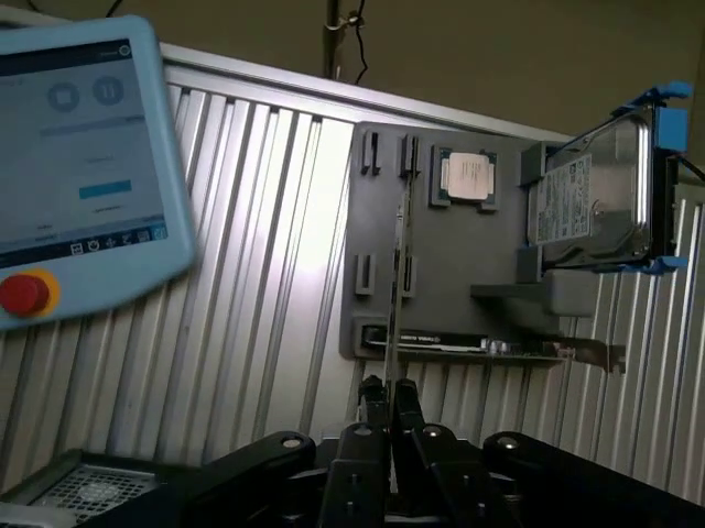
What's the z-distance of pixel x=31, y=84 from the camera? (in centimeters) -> ~33.6cm
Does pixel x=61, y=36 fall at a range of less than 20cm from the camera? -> No
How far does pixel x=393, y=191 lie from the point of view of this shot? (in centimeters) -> ~39.3cm
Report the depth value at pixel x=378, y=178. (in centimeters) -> ~39.3cm
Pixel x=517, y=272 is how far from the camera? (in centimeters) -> ~39.7cm
